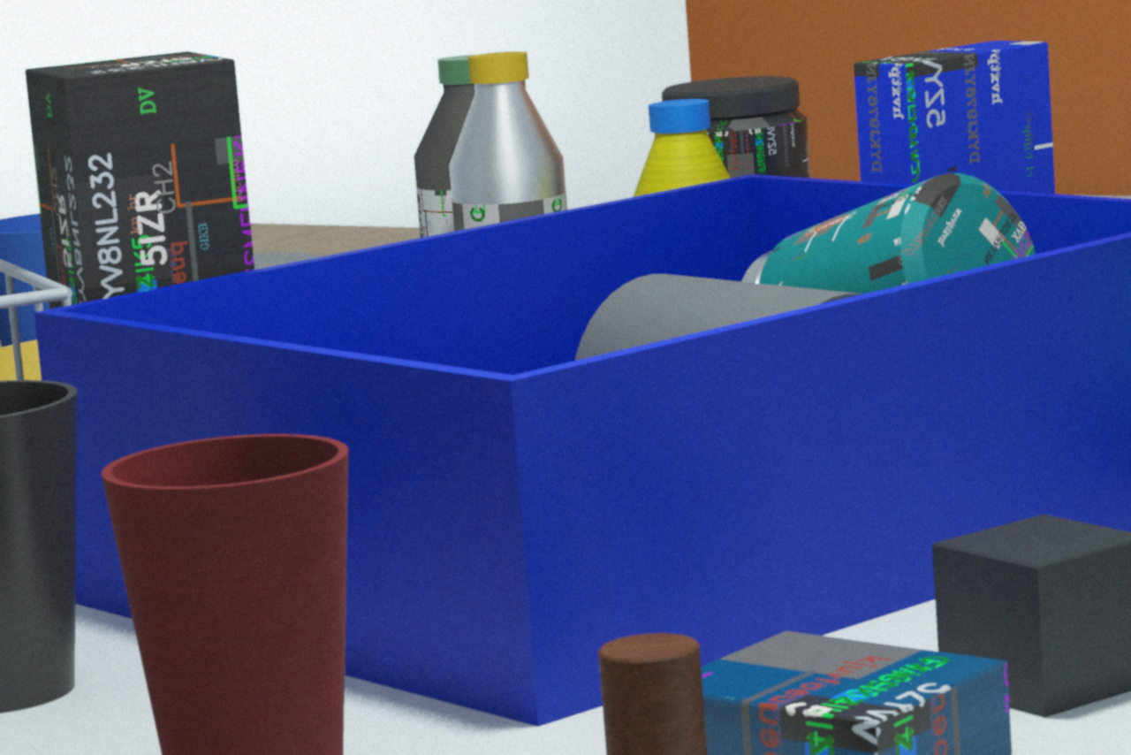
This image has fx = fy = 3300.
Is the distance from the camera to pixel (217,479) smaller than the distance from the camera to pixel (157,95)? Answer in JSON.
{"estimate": true}
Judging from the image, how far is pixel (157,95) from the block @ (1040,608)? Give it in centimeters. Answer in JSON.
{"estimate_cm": 48.0}
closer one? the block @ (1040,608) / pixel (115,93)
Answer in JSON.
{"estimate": "block @ (1040,608)"}
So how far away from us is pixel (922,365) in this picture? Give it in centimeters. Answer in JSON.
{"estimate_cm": 123.0}
